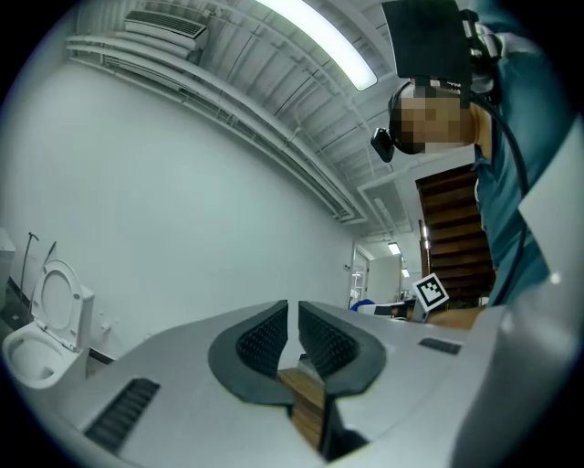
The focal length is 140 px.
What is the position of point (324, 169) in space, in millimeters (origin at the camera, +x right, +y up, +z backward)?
(384, 767, -1509)

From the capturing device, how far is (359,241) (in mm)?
2864

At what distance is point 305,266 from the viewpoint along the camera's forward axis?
68.38 inches

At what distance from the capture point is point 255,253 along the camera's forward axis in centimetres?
134.5

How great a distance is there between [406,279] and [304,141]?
17.492 feet

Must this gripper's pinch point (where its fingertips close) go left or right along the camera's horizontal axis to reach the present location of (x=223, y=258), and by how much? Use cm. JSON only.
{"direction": "left", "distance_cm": 61.3}

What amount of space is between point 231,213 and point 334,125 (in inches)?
58.65

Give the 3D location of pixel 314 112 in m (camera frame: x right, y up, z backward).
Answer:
(0.250, 1.346, -1.221)

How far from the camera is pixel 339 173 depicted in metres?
1.893

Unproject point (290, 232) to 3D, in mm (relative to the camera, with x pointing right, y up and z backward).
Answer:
(-13, 27, -1676)

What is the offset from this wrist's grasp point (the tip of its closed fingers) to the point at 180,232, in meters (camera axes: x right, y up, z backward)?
(-0.908, 0.071, -0.830)

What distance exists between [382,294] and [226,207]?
124.75 inches

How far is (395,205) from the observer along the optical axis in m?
2.078

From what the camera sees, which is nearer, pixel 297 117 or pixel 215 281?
pixel 215 281

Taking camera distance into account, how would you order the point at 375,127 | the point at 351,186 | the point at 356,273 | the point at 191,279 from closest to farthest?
the point at 191,279
the point at 375,127
the point at 351,186
the point at 356,273

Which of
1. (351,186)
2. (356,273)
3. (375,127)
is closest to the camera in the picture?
(375,127)

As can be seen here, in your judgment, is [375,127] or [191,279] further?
[375,127]

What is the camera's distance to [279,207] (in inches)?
64.28

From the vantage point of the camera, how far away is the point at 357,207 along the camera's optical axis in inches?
76.70

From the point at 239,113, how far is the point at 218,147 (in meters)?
0.414

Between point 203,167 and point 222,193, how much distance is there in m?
0.317

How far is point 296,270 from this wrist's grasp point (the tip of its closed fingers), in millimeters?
1567

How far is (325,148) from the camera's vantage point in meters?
1.594

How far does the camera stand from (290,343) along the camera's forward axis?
4.563 feet

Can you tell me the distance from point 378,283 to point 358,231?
125.0cm

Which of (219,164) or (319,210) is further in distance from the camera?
(319,210)

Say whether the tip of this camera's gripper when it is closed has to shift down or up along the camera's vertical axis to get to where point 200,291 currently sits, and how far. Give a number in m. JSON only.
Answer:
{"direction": "down", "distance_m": 0.407}
